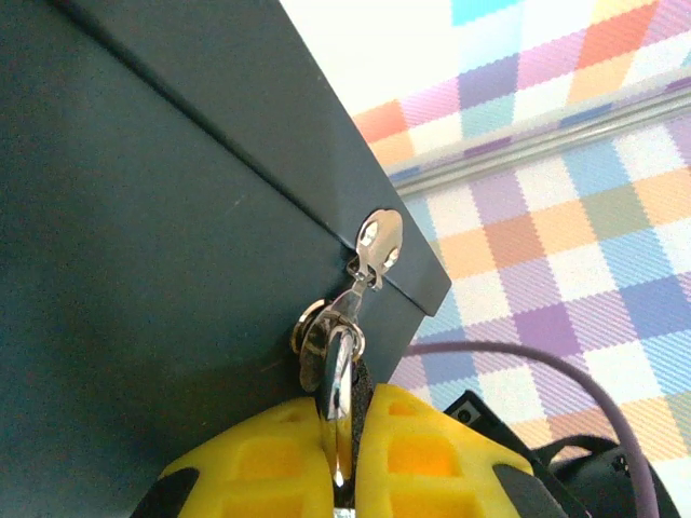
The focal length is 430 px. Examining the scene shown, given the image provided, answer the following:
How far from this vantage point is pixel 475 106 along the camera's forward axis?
2.221 ft

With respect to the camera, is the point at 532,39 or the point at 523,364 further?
the point at 523,364

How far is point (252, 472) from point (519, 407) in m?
0.752

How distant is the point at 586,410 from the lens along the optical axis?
2.240 ft

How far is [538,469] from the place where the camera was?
0.165 meters

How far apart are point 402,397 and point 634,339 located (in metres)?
0.771

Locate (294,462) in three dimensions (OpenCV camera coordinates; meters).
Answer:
(-0.007, 0.033, 0.069)

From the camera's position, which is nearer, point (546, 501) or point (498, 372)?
point (546, 501)

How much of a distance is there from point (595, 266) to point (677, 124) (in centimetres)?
30.2

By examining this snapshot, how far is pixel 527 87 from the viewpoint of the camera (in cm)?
65.7

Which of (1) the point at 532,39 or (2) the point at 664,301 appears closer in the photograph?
(1) the point at 532,39

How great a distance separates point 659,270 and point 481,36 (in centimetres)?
49.5

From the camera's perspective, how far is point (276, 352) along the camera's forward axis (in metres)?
0.092

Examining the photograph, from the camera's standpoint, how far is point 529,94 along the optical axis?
26.49 inches

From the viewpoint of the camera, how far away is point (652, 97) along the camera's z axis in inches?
29.48

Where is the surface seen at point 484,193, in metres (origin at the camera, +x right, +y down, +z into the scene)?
(0.285, -0.131, 0.832)

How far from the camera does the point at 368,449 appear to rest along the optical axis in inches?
2.66

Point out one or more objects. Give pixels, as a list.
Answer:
- key (337,389)
- padlock (322,332)
